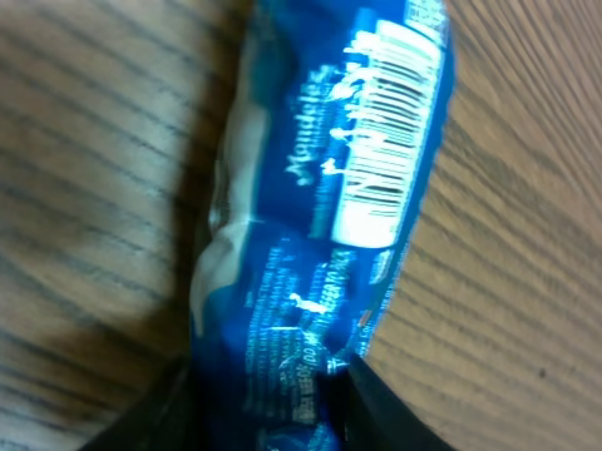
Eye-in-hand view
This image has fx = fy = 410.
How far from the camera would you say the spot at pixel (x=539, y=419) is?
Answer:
About 19 centimetres.
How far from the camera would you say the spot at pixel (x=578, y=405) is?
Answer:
About 21 centimetres.
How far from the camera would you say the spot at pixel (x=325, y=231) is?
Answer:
About 7 centimetres.
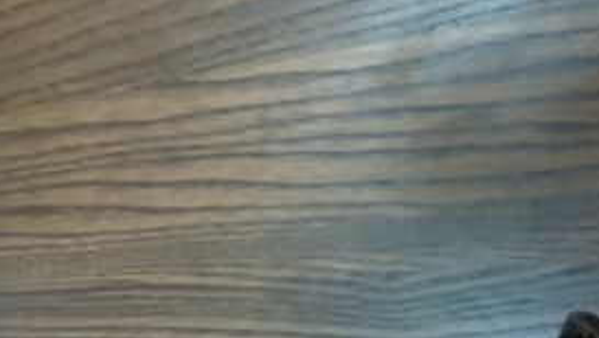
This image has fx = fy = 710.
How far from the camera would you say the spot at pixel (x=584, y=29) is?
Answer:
About 20 centimetres.
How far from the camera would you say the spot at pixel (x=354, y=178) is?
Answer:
About 23 centimetres.
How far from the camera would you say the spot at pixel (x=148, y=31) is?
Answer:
About 24 centimetres.
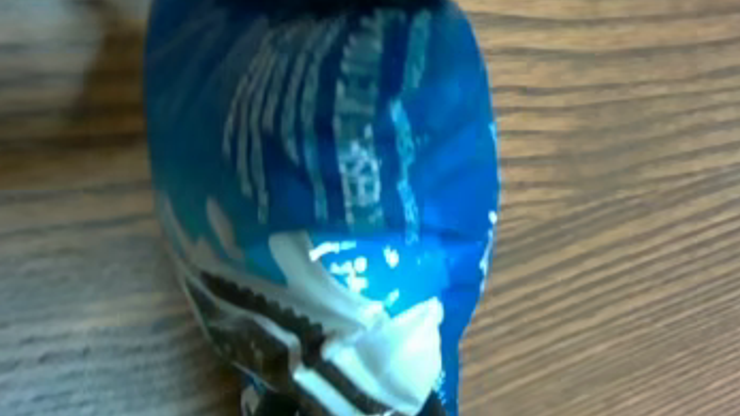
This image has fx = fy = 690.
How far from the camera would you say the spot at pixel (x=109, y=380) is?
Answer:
About 14 centimetres.
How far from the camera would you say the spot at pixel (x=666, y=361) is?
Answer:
About 22 centimetres.
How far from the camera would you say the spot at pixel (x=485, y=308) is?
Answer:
About 18 centimetres.
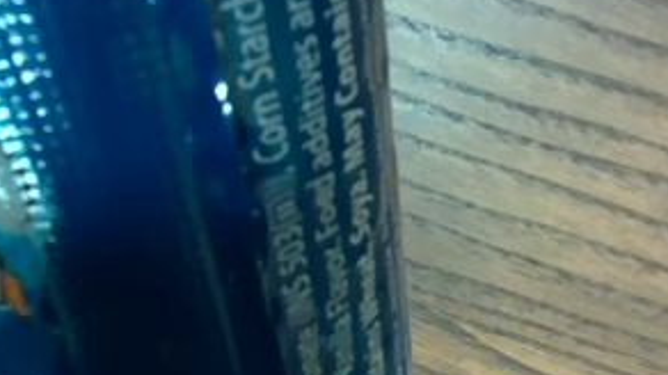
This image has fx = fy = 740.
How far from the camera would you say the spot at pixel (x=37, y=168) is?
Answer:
About 5 centimetres.
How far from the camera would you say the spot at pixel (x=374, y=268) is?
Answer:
About 6 centimetres.
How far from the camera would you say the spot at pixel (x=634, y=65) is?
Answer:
About 17 centimetres.
